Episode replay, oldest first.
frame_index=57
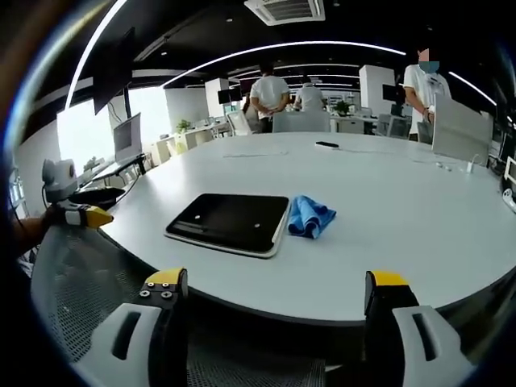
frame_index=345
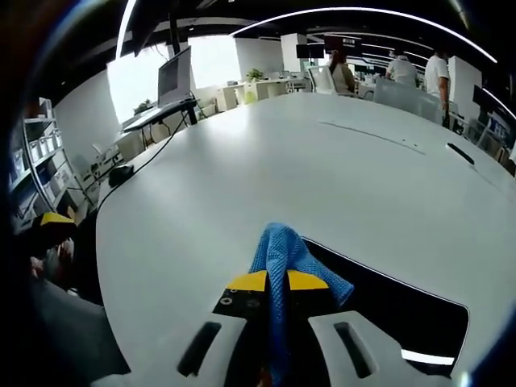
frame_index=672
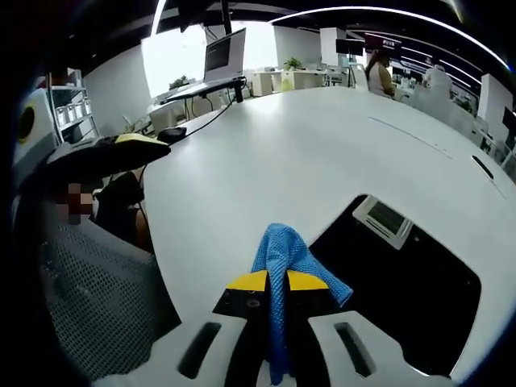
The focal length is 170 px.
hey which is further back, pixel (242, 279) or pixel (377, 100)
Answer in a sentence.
Pixel (377, 100) is the farther one.
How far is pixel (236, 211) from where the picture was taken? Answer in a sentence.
It's roughly 190 mm from the lens.
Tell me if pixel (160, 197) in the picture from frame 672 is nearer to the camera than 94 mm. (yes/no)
no
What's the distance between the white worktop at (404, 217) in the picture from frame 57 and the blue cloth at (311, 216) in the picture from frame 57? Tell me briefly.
Around 202 mm.
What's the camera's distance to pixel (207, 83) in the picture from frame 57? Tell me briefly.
Close to 5174 mm.
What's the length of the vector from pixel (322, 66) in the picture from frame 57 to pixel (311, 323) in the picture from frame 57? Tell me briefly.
6819 mm
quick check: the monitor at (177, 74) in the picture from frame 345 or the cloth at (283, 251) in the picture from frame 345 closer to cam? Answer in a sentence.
The closer one is the cloth.
